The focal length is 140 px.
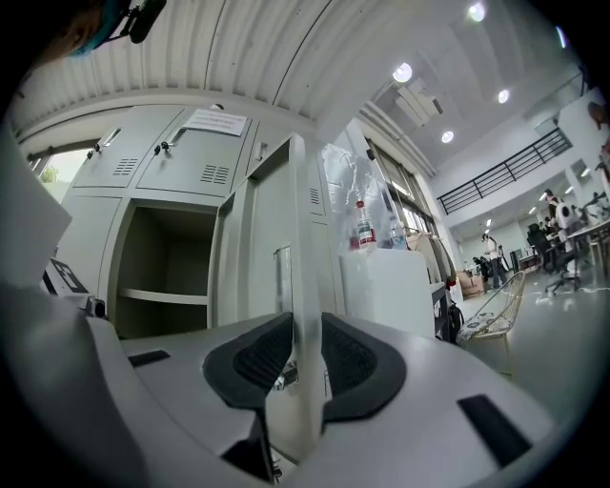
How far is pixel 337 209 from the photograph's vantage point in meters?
0.579

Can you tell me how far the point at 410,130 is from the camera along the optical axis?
3.176 m

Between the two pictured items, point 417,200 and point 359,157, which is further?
point 417,200

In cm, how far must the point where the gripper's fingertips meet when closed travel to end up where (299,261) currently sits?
3.9

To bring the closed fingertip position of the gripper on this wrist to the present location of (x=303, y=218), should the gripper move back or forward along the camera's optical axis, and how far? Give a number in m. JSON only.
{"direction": "forward", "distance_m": 0.021}

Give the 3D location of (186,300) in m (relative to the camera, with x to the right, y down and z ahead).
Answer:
(-0.274, 0.131, 0.256)

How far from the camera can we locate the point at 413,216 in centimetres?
299.2

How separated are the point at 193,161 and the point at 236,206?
10.97 inches

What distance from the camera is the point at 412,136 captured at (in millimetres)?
3378

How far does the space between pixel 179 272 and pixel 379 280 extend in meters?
0.815

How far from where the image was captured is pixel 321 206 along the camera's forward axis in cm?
47.5

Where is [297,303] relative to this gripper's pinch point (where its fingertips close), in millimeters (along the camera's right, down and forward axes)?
(-1, -5, 3)

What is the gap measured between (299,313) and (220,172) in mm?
419

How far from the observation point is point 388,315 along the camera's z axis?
0.391 metres

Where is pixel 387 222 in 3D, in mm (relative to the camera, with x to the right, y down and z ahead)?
(428, -108, 707)

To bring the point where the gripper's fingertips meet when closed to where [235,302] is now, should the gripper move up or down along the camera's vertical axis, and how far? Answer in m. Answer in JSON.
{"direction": "down", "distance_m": 0.022}

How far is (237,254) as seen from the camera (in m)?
0.180

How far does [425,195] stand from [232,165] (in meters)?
6.053

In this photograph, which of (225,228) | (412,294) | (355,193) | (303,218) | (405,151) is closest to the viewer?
(303,218)

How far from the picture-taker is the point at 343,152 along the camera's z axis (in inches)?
30.06

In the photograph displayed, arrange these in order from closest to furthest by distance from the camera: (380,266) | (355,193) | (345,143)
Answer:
1. (380,266)
2. (355,193)
3. (345,143)

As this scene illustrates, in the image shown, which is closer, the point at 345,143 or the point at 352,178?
the point at 352,178

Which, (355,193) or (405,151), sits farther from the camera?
(405,151)

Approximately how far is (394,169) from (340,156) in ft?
13.717

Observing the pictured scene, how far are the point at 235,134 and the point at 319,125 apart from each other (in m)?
1.272

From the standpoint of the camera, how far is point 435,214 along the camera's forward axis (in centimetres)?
384.2

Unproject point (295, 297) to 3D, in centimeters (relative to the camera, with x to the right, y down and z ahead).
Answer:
(-0.9, 4.4, 11.1)
